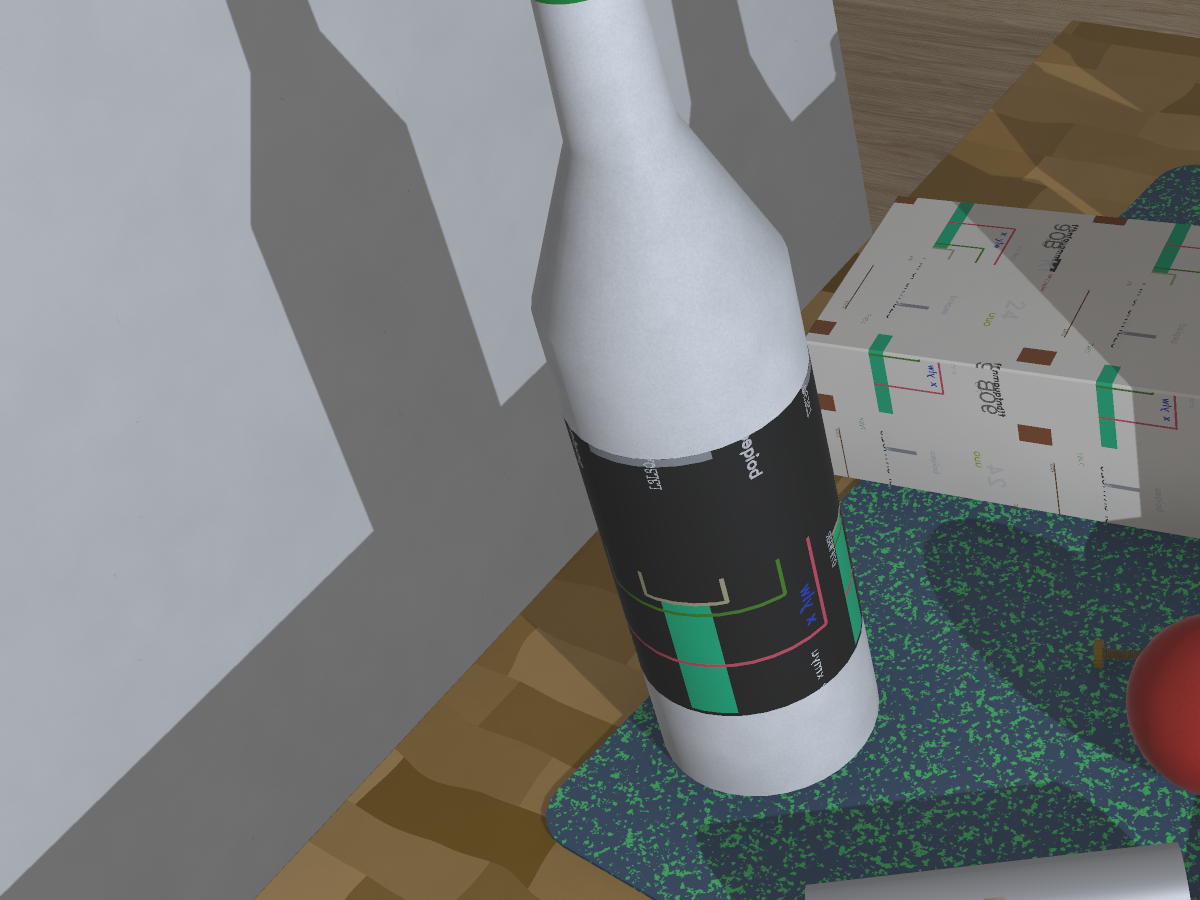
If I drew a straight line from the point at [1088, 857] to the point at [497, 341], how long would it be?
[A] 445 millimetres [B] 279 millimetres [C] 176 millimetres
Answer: [A] 445 millimetres
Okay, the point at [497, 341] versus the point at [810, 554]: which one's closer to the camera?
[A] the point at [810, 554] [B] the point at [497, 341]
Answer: [A] the point at [810, 554]
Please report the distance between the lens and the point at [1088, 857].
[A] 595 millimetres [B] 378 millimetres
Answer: [A] 595 millimetres
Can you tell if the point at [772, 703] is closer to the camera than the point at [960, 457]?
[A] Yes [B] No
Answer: [A] Yes
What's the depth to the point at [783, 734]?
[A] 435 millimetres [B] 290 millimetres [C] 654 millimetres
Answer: [C] 654 millimetres
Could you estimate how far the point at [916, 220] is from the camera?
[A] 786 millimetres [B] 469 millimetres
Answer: [A] 786 millimetres
